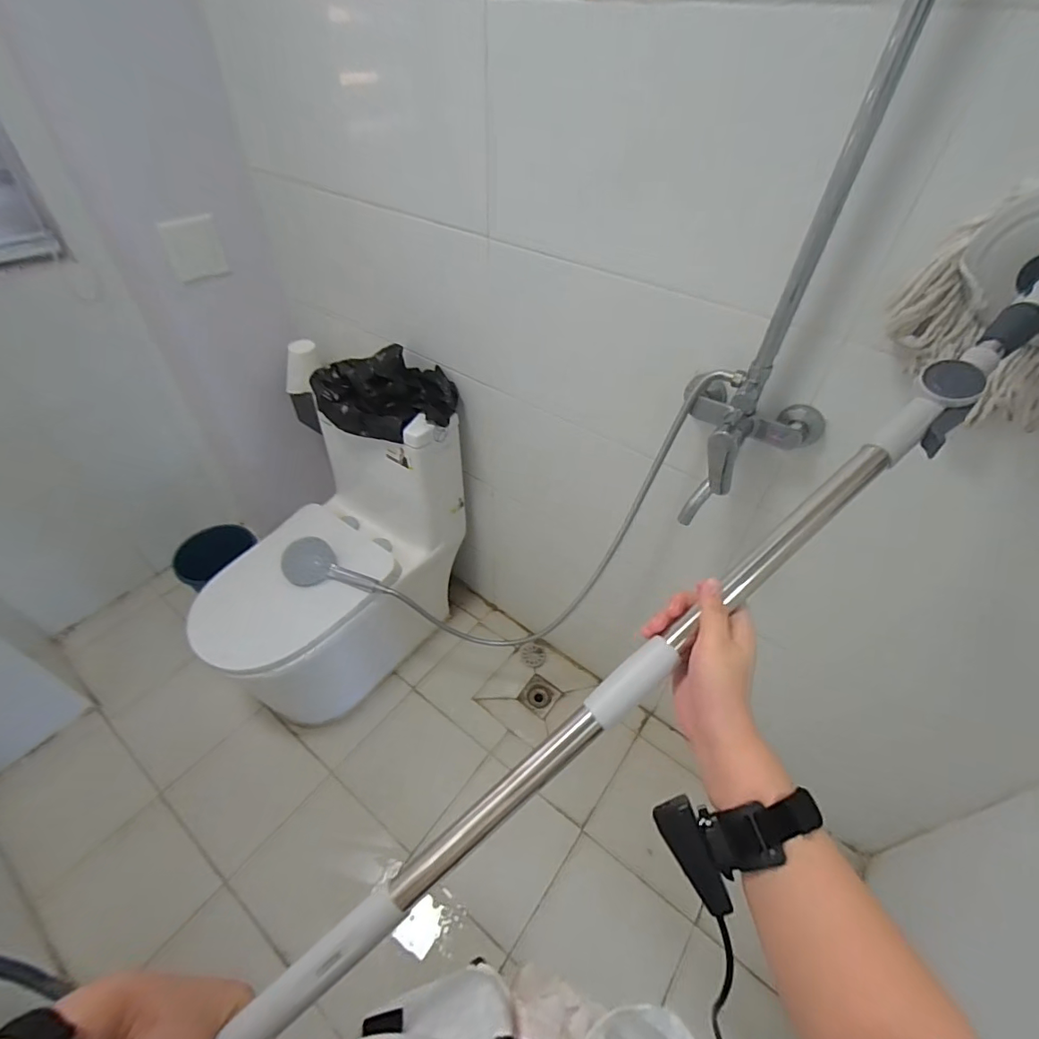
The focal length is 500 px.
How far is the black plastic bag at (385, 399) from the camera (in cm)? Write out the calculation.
Opposite edges: (311, 391), (458, 392)
True span ≈ 34.7 cm
Span in pixels = √((458 − 311)² + (392 − 391)²) = 147 px
Distance = focal length × true span / span in pixels = 500 × 34.7 / 147 = 118.0 cm
